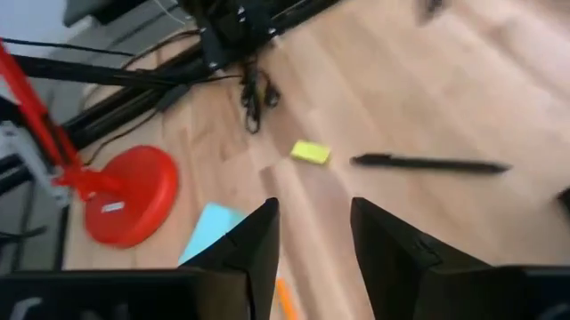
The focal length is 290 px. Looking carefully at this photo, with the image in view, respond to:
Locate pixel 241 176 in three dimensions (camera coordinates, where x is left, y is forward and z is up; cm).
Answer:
(6.2, 36.7, -2.1)

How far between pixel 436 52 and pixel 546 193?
194mm

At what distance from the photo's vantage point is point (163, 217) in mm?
373

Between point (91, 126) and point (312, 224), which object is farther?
point (91, 126)

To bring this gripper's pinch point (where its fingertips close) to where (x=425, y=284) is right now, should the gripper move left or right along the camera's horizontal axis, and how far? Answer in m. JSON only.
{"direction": "right", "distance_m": 0.017}

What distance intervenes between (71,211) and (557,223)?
0.603 m

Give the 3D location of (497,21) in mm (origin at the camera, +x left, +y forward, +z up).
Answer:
(-244, 338, 163)

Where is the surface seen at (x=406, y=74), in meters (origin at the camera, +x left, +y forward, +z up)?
(-0.140, 0.349, 0.104)

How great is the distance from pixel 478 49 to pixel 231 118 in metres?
0.323

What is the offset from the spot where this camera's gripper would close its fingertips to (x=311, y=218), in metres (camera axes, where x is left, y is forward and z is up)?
(-0.012, 0.201, -0.044)

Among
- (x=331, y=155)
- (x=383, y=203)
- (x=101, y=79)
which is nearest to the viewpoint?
(x=383, y=203)

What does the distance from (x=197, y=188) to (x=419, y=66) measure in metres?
0.319

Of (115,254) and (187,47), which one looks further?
(187,47)

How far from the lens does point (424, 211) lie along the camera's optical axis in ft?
0.899

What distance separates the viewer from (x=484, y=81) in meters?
0.310

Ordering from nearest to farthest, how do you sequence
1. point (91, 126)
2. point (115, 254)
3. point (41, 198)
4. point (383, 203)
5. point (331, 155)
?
point (383, 203), point (331, 155), point (115, 254), point (91, 126), point (41, 198)

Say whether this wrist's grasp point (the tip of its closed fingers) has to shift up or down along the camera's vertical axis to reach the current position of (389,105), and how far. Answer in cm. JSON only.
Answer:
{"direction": "up", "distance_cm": 8.3}

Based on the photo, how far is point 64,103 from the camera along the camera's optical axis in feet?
1.971

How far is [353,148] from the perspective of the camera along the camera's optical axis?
0.330m

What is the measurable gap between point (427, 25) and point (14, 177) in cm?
73.4

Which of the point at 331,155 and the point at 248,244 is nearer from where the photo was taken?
the point at 248,244

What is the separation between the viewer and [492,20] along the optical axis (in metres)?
0.341

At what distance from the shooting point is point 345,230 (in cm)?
29.2

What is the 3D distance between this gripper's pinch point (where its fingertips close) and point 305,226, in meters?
0.206

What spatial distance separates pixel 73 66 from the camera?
1.349 feet

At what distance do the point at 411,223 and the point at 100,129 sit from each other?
51.6cm

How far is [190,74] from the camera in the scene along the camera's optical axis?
0.470 m
